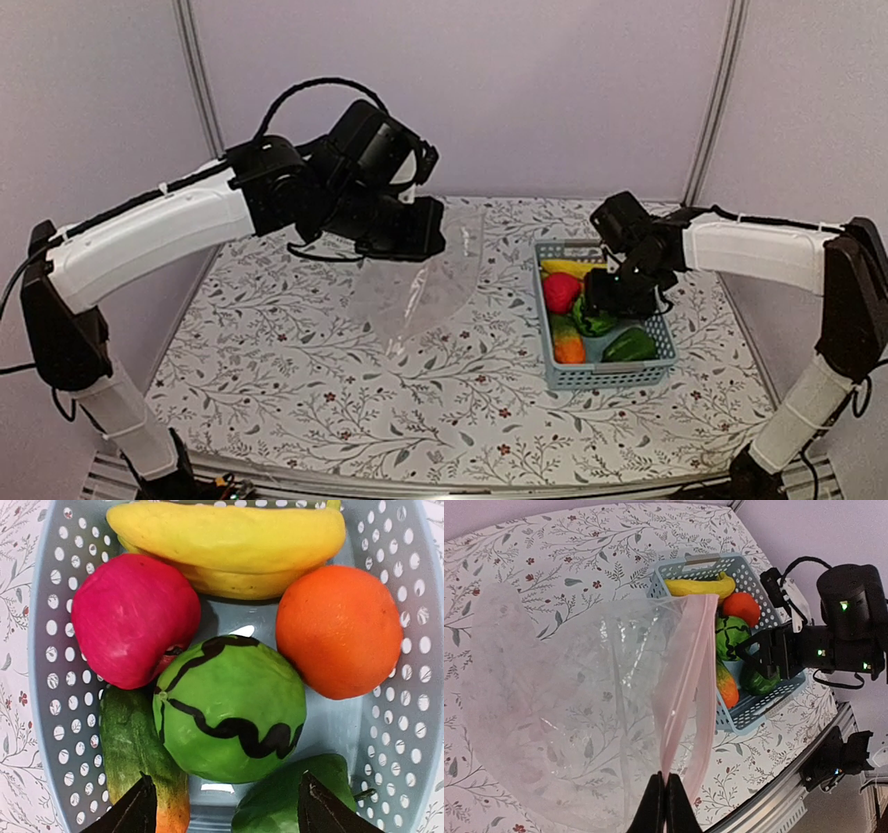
From where the picture was taken, point x=49, y=818 is about 194mm away.
Between point x=409, y=572 and point x=205, y=815, the one that comes first in depth is point x=409, y=572.
The camera sees point x=270, y=803 at a depth of 127mm.
